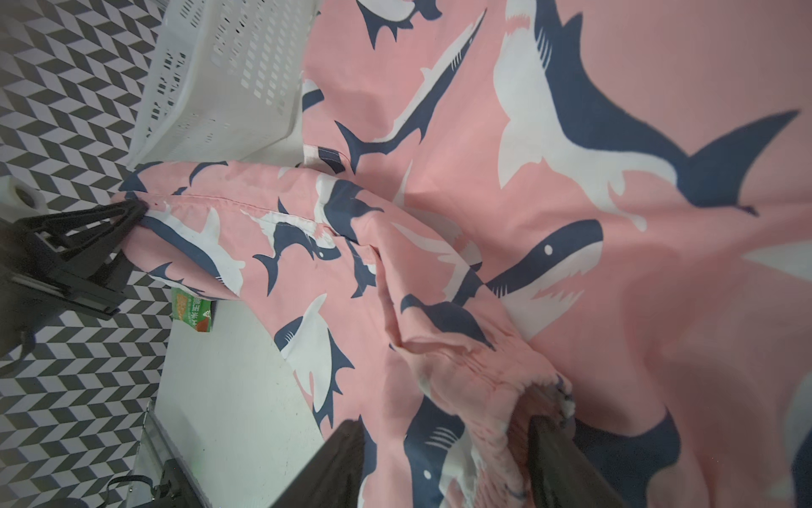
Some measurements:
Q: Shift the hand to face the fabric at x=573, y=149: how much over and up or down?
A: 0.061 m right; 0.073 m up
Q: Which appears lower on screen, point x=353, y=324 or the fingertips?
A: the fingertips
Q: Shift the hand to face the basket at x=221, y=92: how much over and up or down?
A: 0.189 m left; 0.100 m up
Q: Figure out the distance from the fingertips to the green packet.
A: 0.449 m
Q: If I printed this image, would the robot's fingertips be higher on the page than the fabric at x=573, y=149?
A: no
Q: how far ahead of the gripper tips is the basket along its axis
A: 0.244 m
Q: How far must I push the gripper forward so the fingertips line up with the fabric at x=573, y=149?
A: 0.063 m
